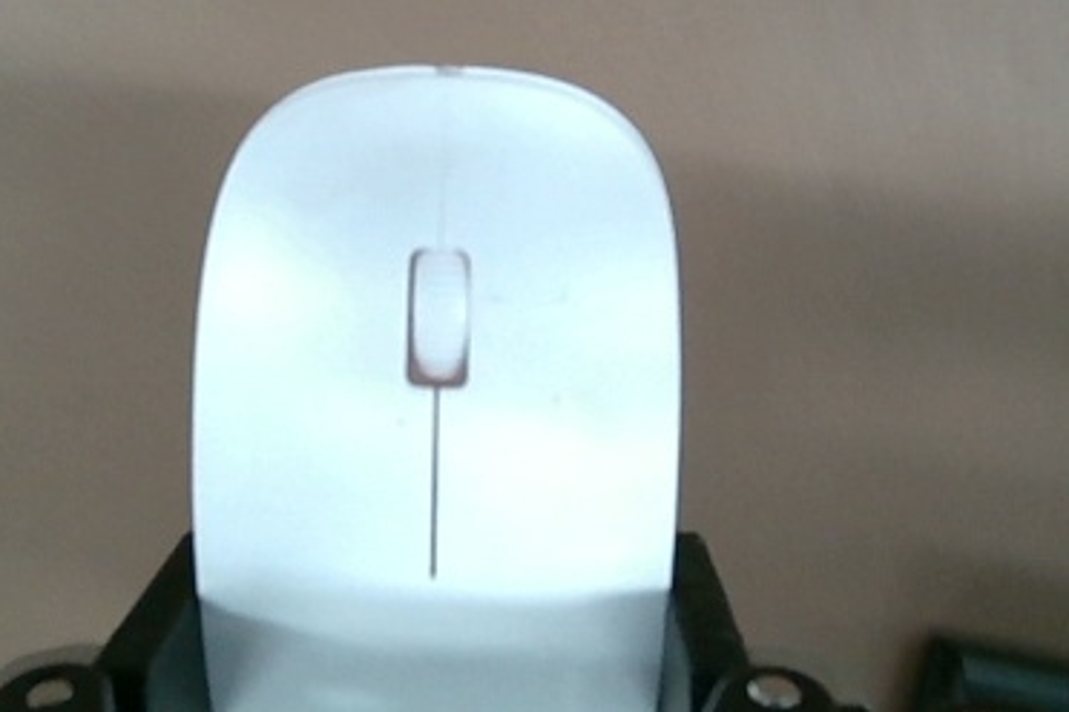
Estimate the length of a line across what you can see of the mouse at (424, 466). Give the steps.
True span ≈ 5.9 cm
Edge pixels: (193, 466), (676, 466)
Span in the image = 676 − 193 = 483 px
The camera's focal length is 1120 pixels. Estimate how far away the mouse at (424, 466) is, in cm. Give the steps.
Depth = focal length × true span ÷ span in the image = 1120 × 5.9 ÷ 483 = 13.7 cm
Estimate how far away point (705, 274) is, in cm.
23.6
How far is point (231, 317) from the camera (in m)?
0.13
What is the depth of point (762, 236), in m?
0.23
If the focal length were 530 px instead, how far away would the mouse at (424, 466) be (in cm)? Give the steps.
Depth = focal length × true span ÷ span in the image = 530 × 5.9 ÷ 483 = 6.5 cm
